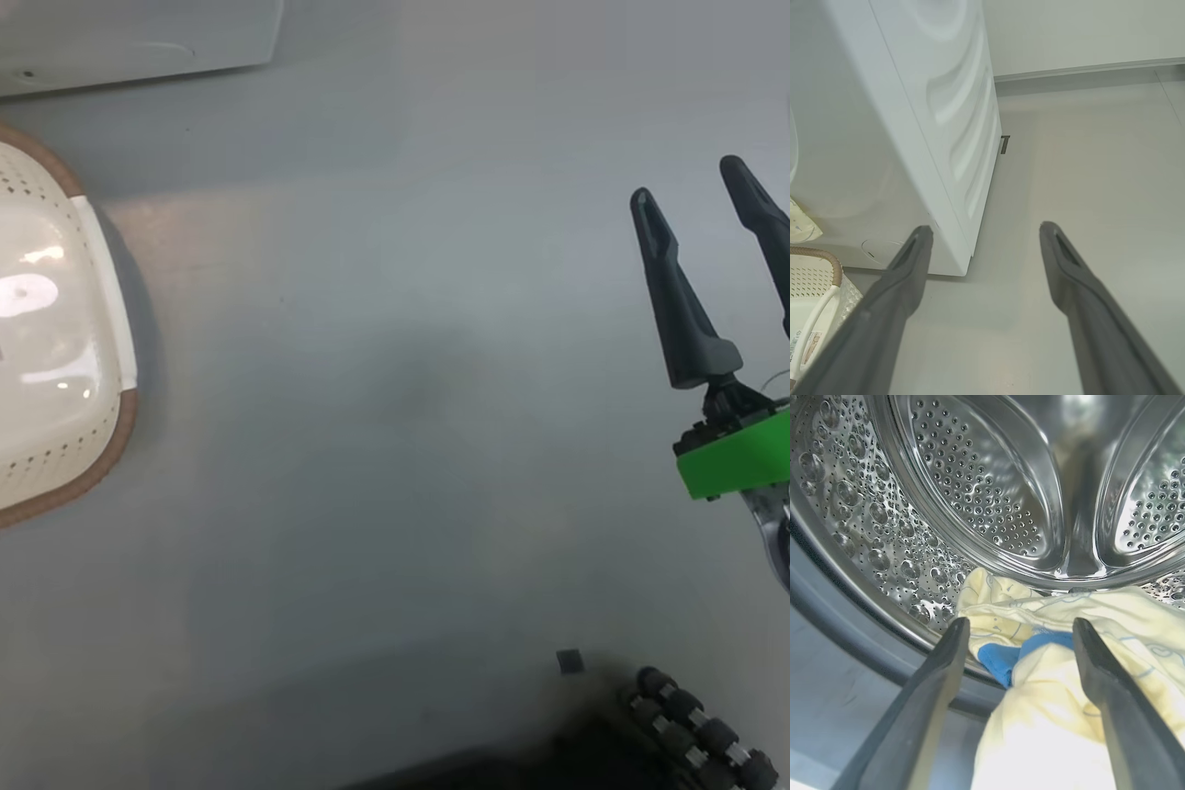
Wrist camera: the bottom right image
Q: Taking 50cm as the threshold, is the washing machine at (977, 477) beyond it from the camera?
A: No.
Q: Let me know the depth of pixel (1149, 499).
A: 34.5cm.
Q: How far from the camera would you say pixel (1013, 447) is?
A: 34.5cm.
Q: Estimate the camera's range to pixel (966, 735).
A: 15.4cm.
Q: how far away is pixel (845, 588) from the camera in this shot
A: 16.0cm.
